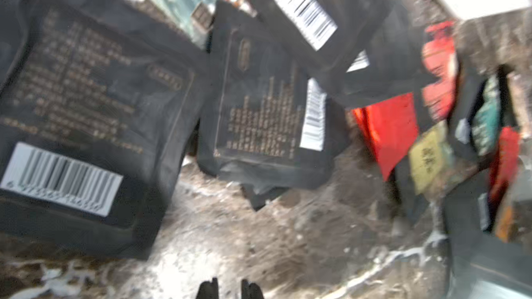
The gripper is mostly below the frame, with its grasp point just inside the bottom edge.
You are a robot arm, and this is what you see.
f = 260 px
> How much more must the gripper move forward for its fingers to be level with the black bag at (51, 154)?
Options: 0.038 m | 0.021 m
0.021 m
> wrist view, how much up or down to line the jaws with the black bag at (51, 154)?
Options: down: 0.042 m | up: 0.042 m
up: 0.042 m
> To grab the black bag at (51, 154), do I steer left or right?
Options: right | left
left
